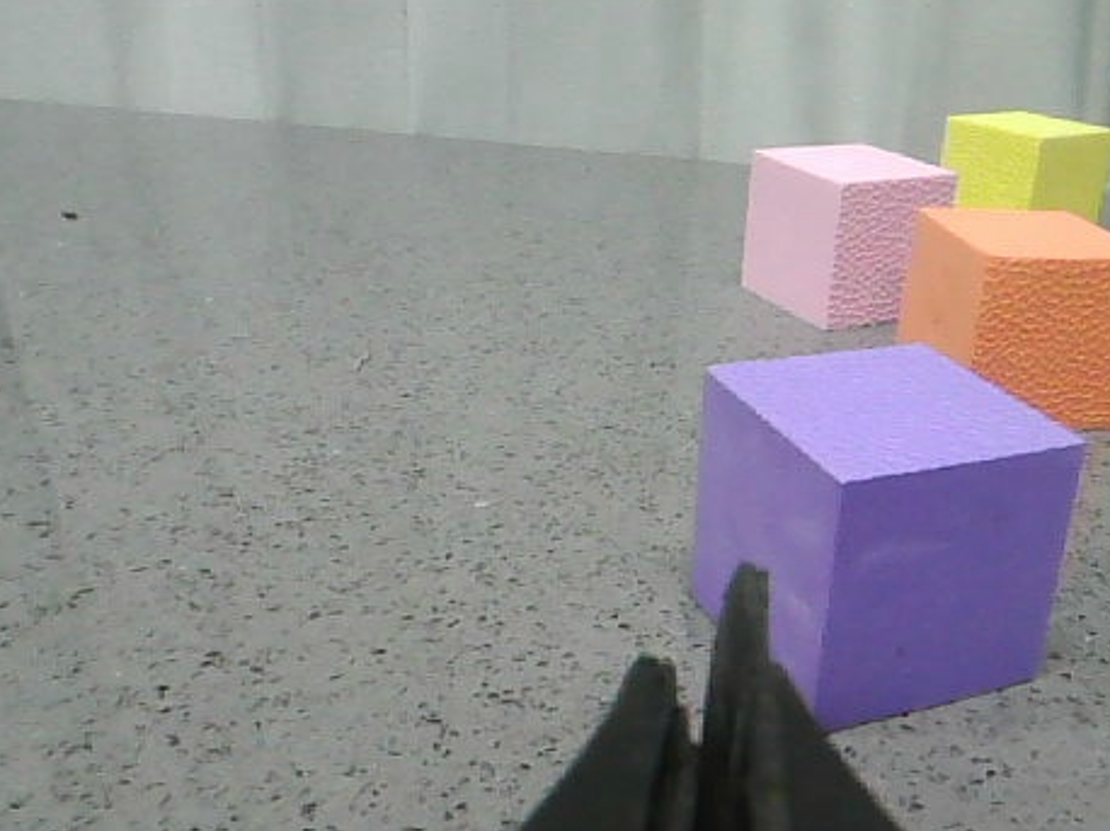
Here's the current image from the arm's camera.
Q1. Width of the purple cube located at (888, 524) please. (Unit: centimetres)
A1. About 8.2 centimetres across.

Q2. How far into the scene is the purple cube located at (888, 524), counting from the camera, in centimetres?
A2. It's 22.6 centimetres away.

